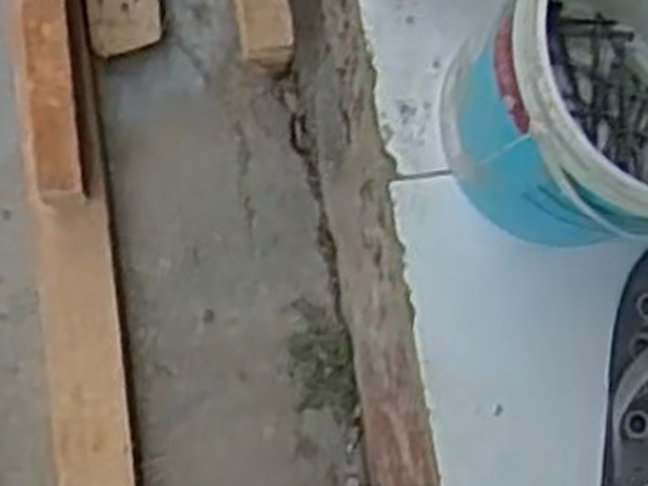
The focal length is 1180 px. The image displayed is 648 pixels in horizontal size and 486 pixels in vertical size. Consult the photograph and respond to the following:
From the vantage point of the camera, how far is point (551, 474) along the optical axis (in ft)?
2.597

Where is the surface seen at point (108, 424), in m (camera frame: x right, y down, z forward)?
(-0.163, 0.137, 0.898)

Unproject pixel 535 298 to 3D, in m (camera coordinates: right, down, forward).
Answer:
(0.145, 0.038, 0.802)

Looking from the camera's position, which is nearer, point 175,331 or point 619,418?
point 619,418

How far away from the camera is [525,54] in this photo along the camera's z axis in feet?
2.069

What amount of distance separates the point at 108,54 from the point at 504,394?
0.419 meters

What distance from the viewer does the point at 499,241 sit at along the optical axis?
80.1cm

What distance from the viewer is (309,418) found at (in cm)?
96.0

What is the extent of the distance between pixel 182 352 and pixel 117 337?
0.238 feet

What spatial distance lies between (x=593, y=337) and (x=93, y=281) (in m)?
0.378

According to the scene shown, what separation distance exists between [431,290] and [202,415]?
26.5 cm

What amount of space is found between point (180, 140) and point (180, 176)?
1.20 inches

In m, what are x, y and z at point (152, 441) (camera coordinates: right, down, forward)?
(-0.138, 0.160, 0.954)

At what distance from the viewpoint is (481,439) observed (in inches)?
30.94

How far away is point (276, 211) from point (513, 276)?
10.00 inches

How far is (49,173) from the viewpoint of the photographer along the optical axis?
2.786 ft

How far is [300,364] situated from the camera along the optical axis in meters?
0.966

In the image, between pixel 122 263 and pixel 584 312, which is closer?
pixel 584 312

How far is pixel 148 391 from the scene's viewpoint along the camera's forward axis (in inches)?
37.73

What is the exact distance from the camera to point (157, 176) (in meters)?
0.976

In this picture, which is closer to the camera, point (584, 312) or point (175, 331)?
point (584, 312)
